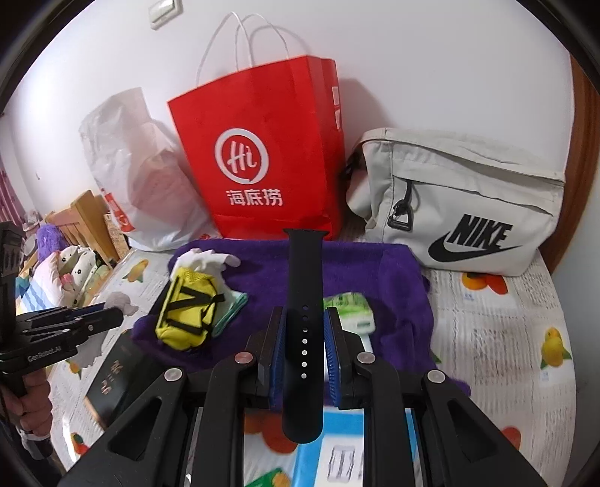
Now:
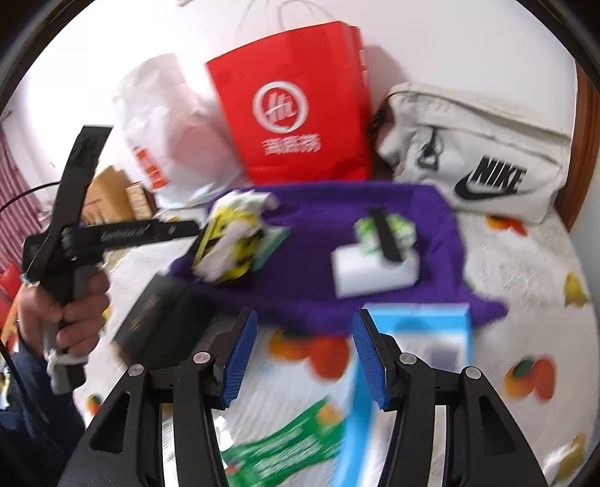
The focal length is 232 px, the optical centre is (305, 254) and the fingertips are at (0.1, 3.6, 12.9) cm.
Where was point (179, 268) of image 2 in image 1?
[142, 330]
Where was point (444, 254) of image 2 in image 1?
[410, 331]
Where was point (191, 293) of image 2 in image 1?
[154, 358]
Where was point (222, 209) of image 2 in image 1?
[182, 269]
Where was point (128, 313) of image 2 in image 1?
[99, 371]
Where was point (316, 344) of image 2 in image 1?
[267, 421]
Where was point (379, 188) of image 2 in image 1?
[346, 249]
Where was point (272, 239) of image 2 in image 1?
[231, 306]
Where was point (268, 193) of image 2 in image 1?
[227, 255]
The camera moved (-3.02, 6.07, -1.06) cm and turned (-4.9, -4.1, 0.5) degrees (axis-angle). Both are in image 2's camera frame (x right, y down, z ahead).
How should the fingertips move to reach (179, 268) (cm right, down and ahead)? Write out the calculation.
Match in image 1: (142, 330)
Lens distortion: too large to triangulate
Estimated depth ≈ 27.6 cm
Right of the camera ≈ -16.8 cm
Down from the camera ≈ 1.9 cm
From the fingertips = (right, down, depth) - fingertips = (-16.8, 1.9, 27.6) - (0.1, 3.6, 12.9) = (-16.9, -1.7, 14.7) cm
Is that point where the fingertips would close? no
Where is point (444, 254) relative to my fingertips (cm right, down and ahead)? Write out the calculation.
Match in image 1: (410, 331)
Lens distortion: too large to triangulate
Estimated depth ≈ 21.0 cm
Right of the camera ≈ 14.5 cm
Down from the camera ≈ 0.0 cm
From the fingertips = (right, down, depth) - fingertips = (14.5, 0.0, 21.0) - (0.1, 3.6, 12.9) = (14.4, -3.6, 8.1) cm
Is that point where the fingertips would close? no
